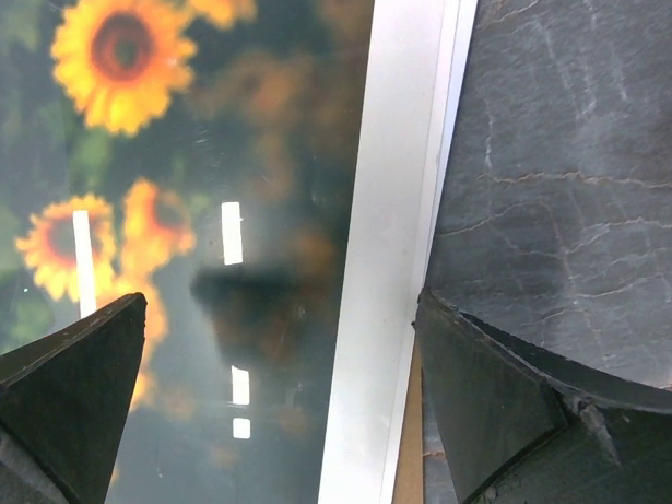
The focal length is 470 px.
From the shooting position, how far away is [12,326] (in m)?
0.183

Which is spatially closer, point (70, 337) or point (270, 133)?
point (70, 337)

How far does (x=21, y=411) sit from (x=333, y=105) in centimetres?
12.0

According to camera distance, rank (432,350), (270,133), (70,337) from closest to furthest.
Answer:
(70,337) → (432,350) → (270,133)

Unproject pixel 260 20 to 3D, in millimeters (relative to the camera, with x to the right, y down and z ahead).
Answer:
(-25, -77, 154)

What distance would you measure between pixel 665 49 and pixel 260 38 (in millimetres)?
117

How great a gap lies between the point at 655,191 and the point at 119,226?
174 millimetres

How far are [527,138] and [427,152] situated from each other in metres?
0.029

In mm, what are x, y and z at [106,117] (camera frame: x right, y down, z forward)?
(-85, -50, 166)

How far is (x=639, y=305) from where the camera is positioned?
0.148 m

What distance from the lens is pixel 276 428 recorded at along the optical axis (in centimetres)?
16.9

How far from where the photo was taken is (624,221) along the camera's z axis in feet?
0.479

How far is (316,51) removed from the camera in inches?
5.98

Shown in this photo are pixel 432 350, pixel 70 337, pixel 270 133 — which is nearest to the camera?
pixel 70 337

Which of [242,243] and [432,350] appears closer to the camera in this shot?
[432,350]

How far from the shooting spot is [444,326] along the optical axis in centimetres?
12.6

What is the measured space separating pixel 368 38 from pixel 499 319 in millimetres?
97

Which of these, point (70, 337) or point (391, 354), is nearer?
point (70, 337)

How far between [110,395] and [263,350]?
0.202 ft

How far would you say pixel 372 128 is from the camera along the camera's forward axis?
152 millimetres

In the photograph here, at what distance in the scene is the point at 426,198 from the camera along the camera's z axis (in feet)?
0.499

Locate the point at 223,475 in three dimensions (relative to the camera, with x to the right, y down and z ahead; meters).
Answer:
(-0.043, 0.084, 0.174)

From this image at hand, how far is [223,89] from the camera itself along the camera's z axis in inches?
6.23
